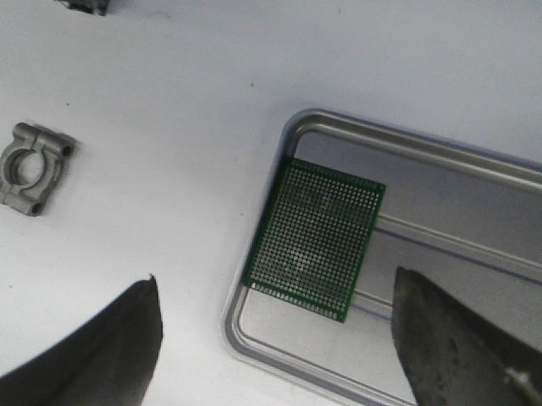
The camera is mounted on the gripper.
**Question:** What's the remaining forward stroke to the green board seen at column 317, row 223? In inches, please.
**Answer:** ~4.8 in

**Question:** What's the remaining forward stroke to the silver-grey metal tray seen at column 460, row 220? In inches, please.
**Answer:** ~4.5 in

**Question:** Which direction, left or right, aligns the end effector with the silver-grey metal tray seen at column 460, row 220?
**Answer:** Right

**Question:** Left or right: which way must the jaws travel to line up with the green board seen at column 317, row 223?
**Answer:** Right

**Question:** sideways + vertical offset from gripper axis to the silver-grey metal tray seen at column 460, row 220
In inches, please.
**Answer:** Right: 4.0 in; down: 1.0 in

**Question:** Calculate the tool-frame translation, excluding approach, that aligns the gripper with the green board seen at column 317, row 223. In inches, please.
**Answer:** Right: 1.0 in; down: 1.2 in

